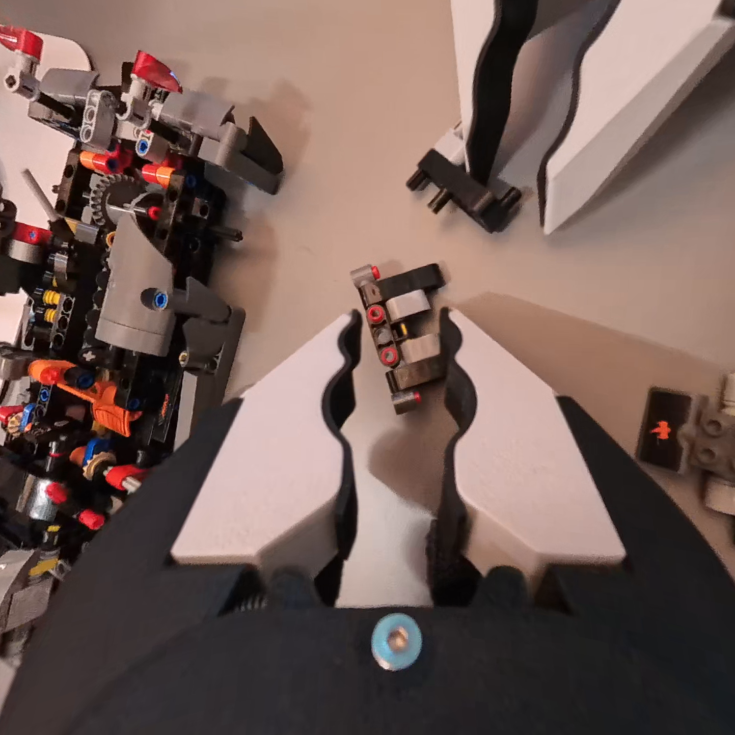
In camera coordinates, point (x=482, y=268) has a depth of 14.6 cm.
As for point (x=412, y=603) and point (x=134, y=410), the farther away is point (x=134, y=410).
From where the picture was taken, point (x=688, y=265) is about 12.0 cm away.
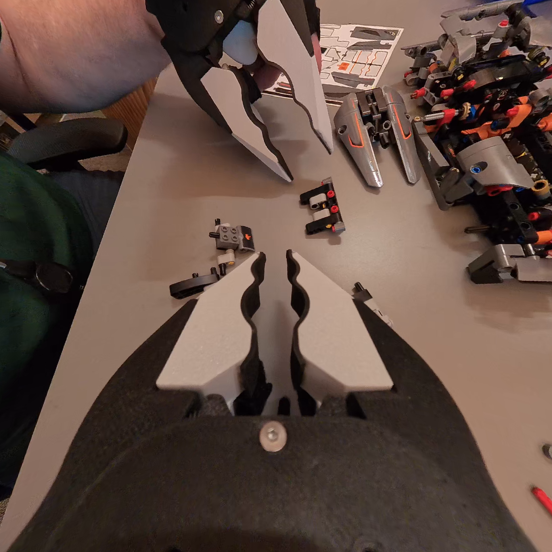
In camera coordinates, point (x=205, y=400) has a depth of 6.2 cm.
As for point (x=271, y=286) and point (x=117, y=198), the farther away is point (x=117, y=198).
From where the picture was taken, point (x=446, y=75) is about 21.8 cm away.
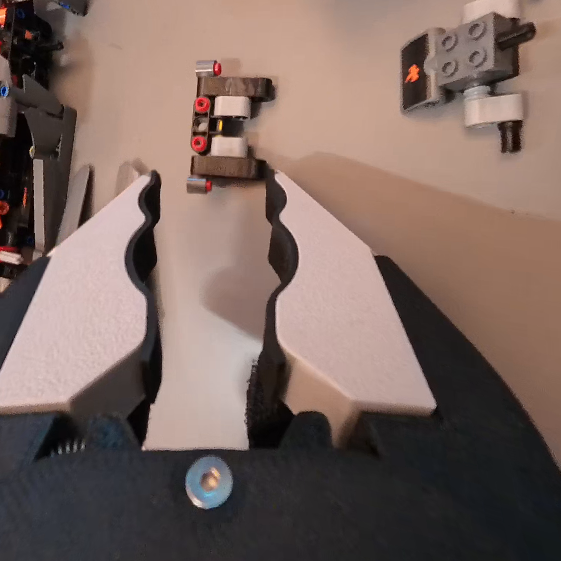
In camera coordinates, point (x=224, y=371) has a depth of 17.0 cm.
As for point (x=516, y=310) and point (x=35, y=12), the farther away is point (x=35, y=12).
From where the picture was taken, point (x=103, y=148) is about 17.9 cm away.
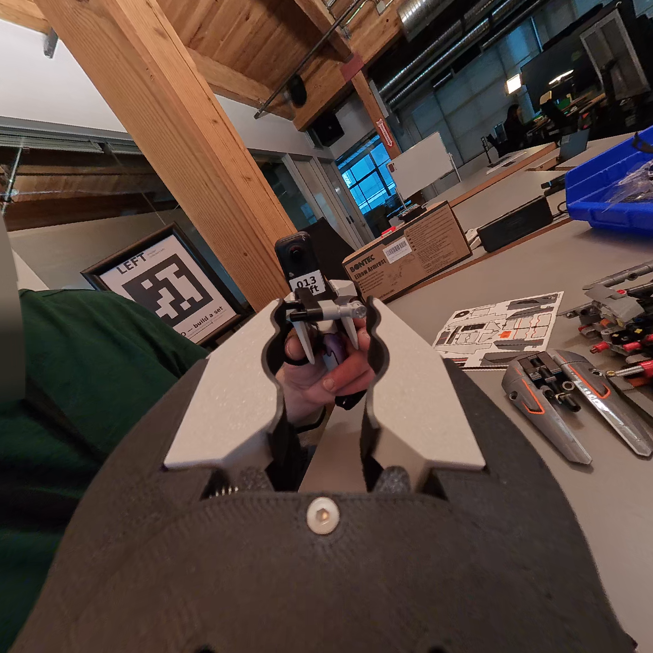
In camera coordinates, point (x=362, y=351) has a depth of 25.5 cm.
As for point (x=345, y=340) and point (x=476, y=48), the farther away is point (x=476, y=48).
From where the picture was taken, point (x=596, y=309) is about 27.2 cm away.
